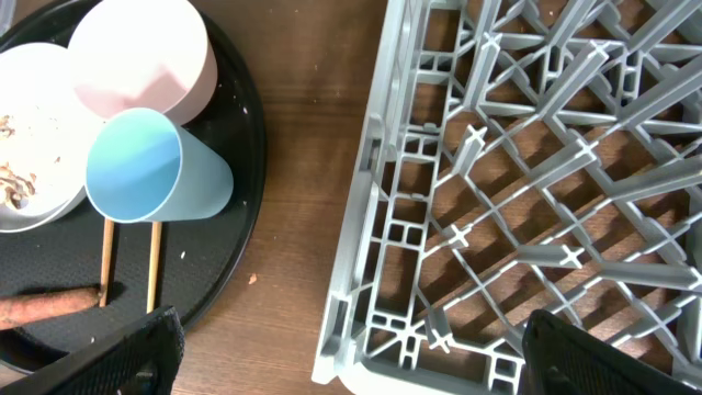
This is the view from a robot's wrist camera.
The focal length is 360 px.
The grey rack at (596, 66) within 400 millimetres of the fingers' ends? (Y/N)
Y.
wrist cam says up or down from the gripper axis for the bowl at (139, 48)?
That's a move up.
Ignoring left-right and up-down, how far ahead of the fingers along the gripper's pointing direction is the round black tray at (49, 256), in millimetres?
206 millimetres along the approach axis.
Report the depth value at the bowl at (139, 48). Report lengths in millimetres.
Looks like 327 millimetres.
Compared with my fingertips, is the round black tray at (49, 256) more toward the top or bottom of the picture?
The round black tray at (49, 256) is nearer the top of the picture than the fingertips.
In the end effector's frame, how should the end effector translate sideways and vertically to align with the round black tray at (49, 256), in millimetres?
You'd move 284 millimetres to the left and 119 millimetres down.
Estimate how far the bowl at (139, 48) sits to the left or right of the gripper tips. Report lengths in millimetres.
Maybe 195 millimetres to the left.
